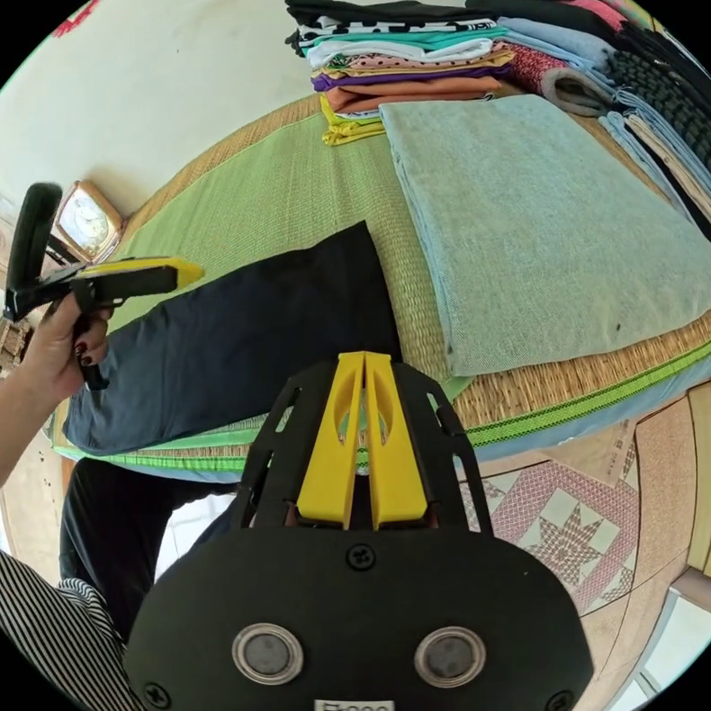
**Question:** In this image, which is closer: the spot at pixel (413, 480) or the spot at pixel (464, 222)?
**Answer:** The spot at pixel (413, 480).

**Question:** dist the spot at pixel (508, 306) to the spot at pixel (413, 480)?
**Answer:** 16.5 cm.

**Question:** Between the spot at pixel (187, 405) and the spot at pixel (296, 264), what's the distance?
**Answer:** 22.2 cm.

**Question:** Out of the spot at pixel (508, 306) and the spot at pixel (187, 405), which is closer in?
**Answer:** The spot at pixel (508, 306).

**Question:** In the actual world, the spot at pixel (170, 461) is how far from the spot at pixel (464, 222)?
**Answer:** 44.7 cm.

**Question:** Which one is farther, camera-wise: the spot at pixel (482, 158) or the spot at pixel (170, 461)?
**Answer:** The spot at pixel (170, 461).

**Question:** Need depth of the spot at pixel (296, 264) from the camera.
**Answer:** 28.5 cm.

